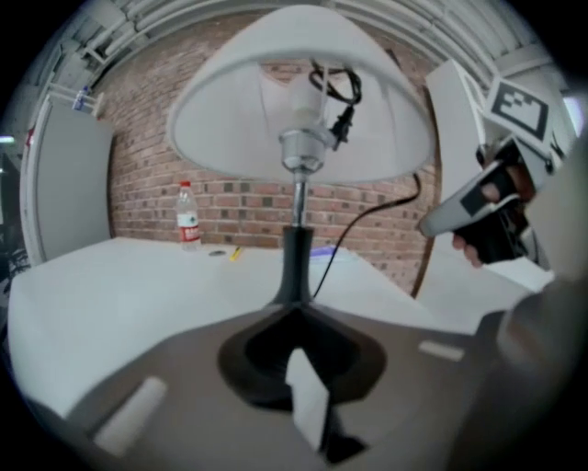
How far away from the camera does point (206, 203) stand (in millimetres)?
553

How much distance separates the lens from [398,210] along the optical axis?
1.978 feet

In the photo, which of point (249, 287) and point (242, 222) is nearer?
point (249, 287)

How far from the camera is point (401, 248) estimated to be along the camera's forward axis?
2.135 ft

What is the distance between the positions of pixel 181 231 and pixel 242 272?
0.25 meters

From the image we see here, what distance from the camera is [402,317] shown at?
0.561 feet

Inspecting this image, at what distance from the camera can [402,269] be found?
681 mm

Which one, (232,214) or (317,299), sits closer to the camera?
(317,299)

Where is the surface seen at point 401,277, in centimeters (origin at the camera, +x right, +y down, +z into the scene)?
(63.5, 25.2, 69.2)

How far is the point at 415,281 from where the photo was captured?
0.71 metres

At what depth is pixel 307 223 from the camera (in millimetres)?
597

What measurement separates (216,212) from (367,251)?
734 millimetres

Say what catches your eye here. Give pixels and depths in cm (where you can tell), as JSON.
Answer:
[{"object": "yellow pen", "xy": [234, 253], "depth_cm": 39.8}, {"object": "metal stem", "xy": [299, 198]}]

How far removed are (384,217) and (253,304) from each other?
0.68 m

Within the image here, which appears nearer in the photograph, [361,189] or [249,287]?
[249,287]

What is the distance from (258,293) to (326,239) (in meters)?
0.44

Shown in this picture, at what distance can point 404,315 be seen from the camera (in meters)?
0.18

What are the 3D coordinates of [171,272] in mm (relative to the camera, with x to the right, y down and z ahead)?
(-290, 88, 256)
